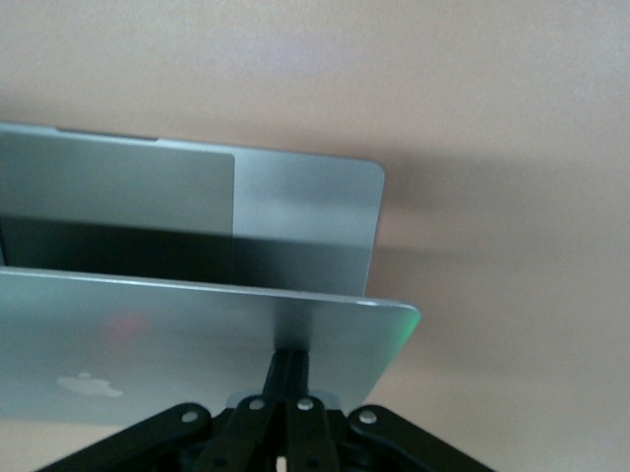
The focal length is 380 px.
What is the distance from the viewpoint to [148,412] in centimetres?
20.5

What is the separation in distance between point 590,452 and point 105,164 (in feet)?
1.387

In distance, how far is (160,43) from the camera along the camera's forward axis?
0.633ft

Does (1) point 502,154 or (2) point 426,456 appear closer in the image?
(2) point 426,456

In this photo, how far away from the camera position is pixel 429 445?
0.097 metres

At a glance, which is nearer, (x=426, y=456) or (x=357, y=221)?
(x=426, y=456)

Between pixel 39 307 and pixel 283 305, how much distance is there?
8.9cm

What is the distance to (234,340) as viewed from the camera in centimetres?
15.0

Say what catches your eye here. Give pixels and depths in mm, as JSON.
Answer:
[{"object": "trackpad", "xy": [118, 192], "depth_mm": 213}, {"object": "dark apple logo", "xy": [87, 384], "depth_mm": 184}]

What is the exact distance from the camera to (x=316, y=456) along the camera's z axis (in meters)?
0.088

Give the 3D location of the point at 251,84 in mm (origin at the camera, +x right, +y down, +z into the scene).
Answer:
(-35, -82, 202)

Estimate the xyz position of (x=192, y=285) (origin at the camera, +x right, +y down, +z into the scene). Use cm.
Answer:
(-4.2, 1.6, 12.9)

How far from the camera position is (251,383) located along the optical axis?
17.5cm

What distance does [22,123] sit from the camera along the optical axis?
204 millimetres

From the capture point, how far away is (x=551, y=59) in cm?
20.2

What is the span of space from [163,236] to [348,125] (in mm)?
125

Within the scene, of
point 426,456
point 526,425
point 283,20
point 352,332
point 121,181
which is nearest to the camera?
point 426,456
